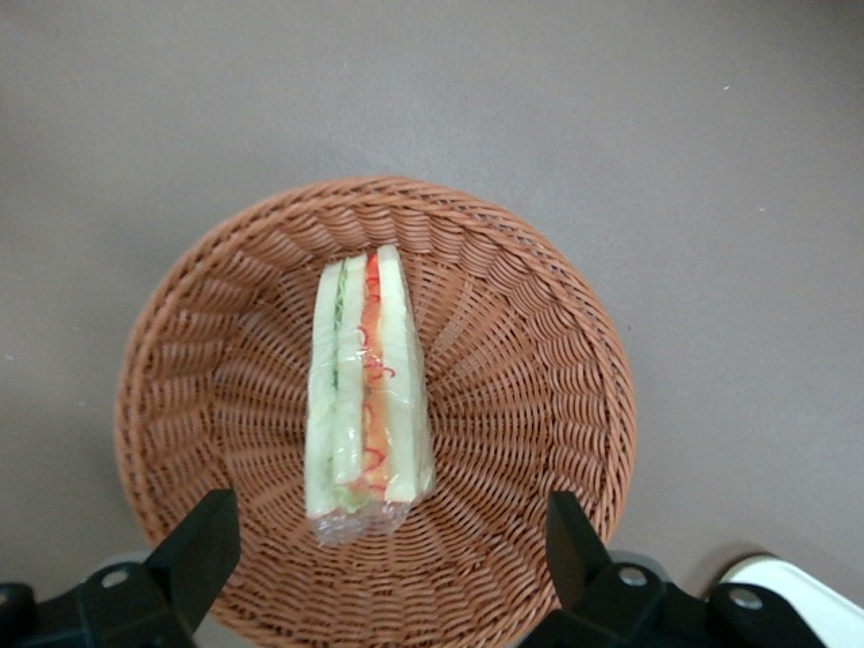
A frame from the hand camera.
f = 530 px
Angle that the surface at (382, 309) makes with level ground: 45°
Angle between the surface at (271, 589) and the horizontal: 54°
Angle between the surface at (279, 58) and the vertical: 90°
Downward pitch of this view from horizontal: 82°
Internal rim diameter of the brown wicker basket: 26.3 centimetres
